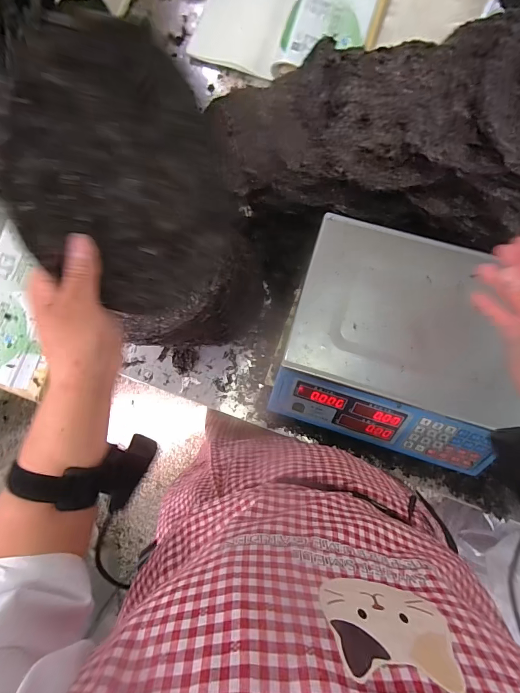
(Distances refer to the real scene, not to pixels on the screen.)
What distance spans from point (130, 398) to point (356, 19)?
4.120 ft

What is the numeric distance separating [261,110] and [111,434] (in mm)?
1158

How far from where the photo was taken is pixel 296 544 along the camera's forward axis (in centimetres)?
22.4

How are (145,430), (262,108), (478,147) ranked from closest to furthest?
(478,147)
(262,108)
(145,430)

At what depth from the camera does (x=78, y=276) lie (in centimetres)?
25.2

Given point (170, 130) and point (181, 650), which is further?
point (170, 130)

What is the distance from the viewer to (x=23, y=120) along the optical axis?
211 mm

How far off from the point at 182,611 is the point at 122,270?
236 mm

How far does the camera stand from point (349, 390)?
0.503m

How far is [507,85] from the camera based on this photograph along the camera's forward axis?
402 mm

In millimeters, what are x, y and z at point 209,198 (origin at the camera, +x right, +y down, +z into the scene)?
(-47, -137, 330)

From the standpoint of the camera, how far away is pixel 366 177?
46.3 cm

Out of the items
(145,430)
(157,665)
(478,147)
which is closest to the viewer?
(157,665)

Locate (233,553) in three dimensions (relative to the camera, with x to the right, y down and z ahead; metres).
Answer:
(-0.017, 0.129, 0.214)

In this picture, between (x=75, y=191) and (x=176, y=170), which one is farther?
(x=176, y=170)

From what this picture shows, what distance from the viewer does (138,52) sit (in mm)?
241

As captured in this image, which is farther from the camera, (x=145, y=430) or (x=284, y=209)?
(x=145, y=430)

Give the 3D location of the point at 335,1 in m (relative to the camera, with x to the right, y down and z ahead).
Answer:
(0.145, -0.660, 0.693)

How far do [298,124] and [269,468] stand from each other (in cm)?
47.9

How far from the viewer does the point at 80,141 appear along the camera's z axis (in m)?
0.237

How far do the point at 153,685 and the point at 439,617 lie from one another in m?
0.149

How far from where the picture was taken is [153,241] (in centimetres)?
29.4

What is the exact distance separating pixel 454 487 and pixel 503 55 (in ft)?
2.080
